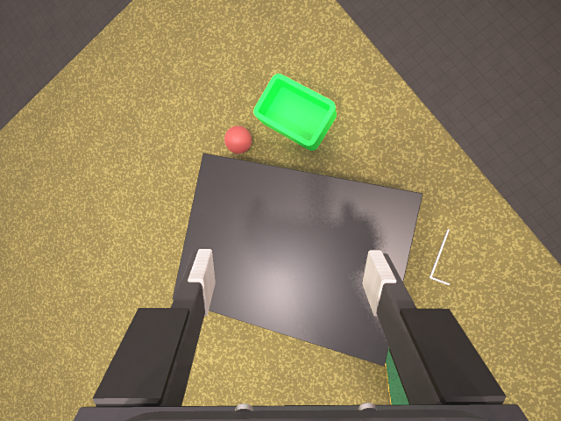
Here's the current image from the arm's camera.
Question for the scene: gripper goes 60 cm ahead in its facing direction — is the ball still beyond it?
no
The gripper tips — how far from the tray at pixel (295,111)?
About 33.3 cm.
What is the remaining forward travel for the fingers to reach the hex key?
18.5 cm in the pointing direction.
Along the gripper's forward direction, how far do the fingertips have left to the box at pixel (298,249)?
15.2 cm ahead.
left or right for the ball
For the ball, it's left.
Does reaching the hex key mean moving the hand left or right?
It's right for the hex key.
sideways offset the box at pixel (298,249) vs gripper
1.8 cm to the right, approximately.
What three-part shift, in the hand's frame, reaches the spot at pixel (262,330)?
The move is 2.8 cm to the left, 26.5 cm down and 18.3 cm forward.
